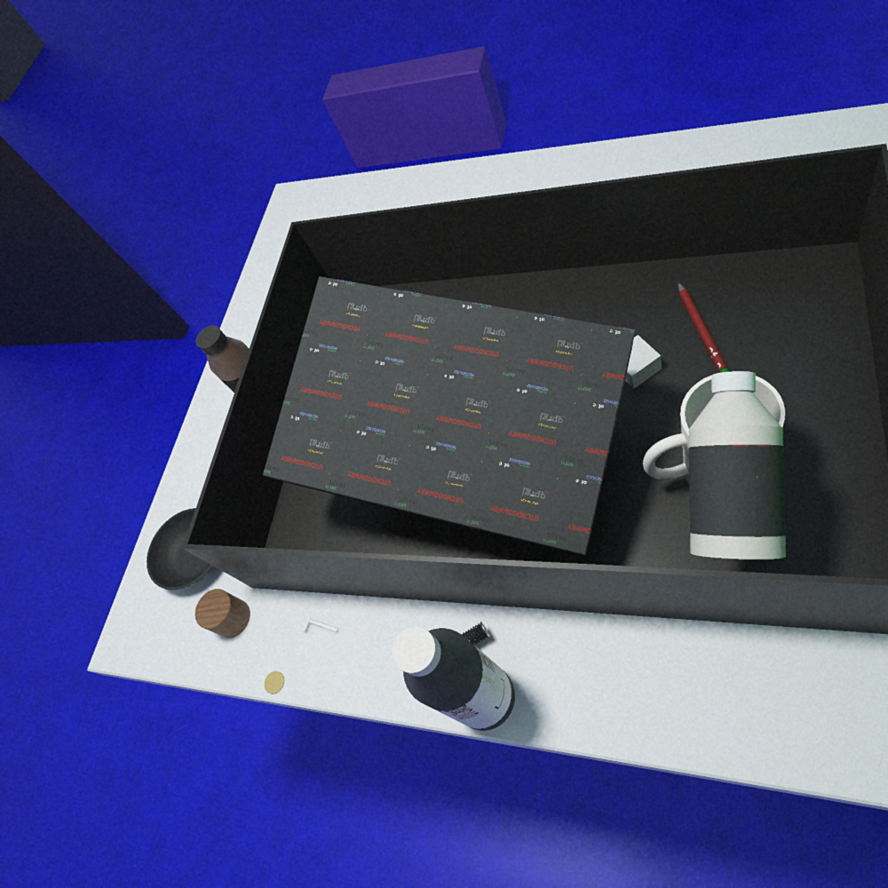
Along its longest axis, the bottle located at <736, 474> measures 0.132 meters.
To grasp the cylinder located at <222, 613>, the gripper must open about 0.053 meters.
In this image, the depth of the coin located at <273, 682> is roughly 0.686 meters.
